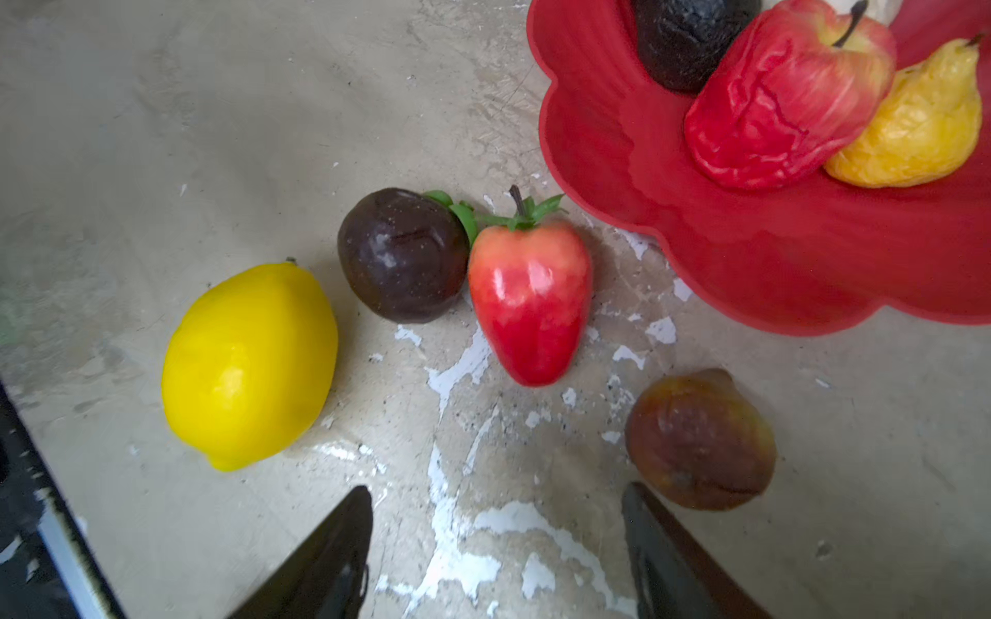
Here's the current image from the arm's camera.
Suppose a robot must pull the red apple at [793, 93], not push it, so it lines up with the image centre. Which side of the red apple should the gripper hold, right or left? Left.
To approach the shrivelled brown fig-like fruit at [700, 437], should a gripper at the image's centre head left or right in the picture? Right.
